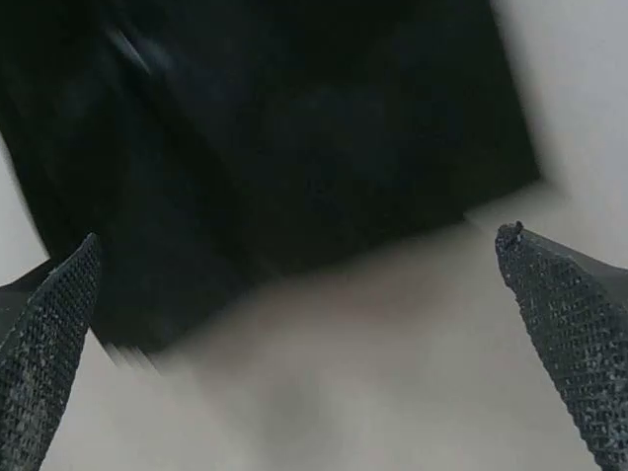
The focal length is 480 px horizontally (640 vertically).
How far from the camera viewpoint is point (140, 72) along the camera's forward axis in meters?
0.299

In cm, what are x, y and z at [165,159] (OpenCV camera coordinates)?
(-10.2, -3.9, 31.9)

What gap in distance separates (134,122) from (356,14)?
6.04 inches

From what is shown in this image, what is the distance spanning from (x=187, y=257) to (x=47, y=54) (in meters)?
0.135

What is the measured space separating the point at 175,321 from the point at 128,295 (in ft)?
0.122

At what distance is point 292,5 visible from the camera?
0.891 feet

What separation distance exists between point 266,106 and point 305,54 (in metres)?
0.033

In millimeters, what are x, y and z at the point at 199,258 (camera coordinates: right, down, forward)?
(-83, 13, 342)

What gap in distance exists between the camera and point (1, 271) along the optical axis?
0.418 meters

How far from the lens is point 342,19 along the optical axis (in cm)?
27.2

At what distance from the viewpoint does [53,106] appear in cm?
28.9

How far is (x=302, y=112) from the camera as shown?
29.3 centimetres

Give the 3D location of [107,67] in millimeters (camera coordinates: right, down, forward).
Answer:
(-134, -82, 297)

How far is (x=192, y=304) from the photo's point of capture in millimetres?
351

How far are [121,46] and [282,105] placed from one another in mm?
108

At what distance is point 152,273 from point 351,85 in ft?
0.566

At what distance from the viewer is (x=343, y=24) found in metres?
0.273

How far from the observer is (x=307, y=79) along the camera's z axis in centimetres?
28.7
